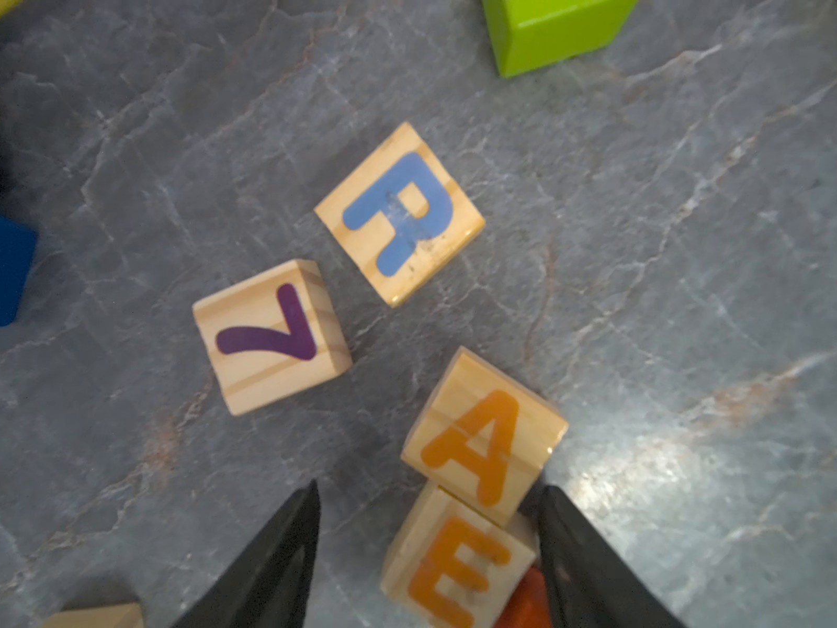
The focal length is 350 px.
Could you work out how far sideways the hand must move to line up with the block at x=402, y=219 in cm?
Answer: 0.3 cm to the left
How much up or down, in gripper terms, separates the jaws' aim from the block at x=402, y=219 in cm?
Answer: 6.8 cm up
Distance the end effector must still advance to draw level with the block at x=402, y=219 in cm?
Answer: 2.1 cm
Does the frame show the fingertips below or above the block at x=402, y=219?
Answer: below
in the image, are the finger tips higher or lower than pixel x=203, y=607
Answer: higher
